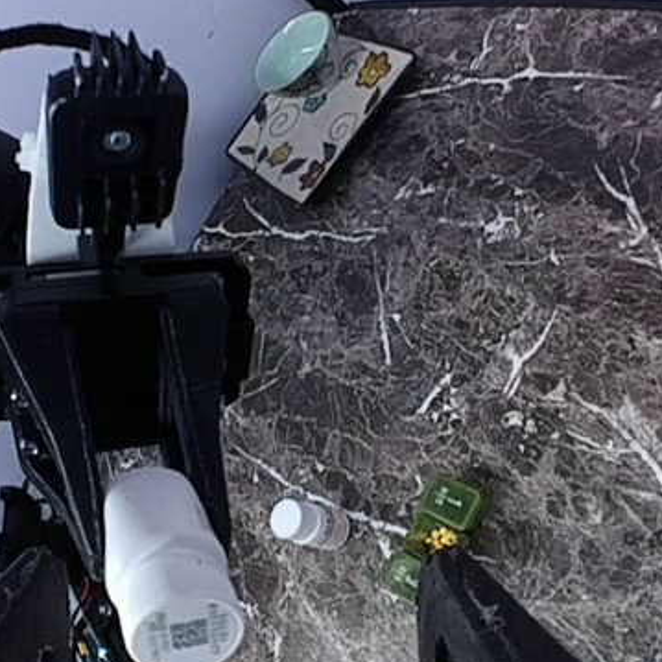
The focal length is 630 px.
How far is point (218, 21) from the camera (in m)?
0.795
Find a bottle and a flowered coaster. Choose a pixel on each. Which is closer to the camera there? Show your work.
Bottle: at (166, 574), depth ≈ 11.8 cm
Flowered coaster: at (295, 135), depth ≈ 72.9 cm
Compare the depths: 11.8 < 72.9
Answer: bottle
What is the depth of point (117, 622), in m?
0.563
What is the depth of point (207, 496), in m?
0.155
